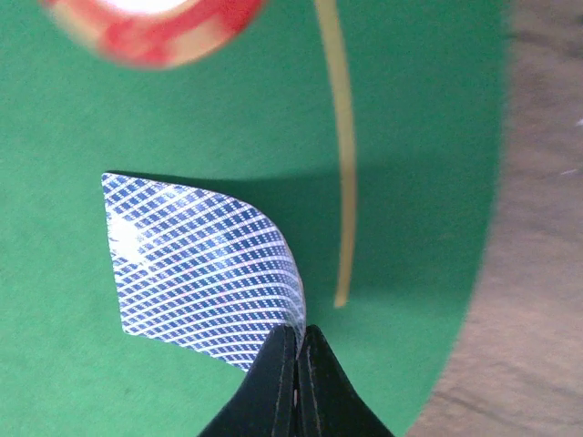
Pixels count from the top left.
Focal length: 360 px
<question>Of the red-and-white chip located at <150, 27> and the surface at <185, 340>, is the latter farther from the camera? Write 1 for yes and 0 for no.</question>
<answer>1</answer>
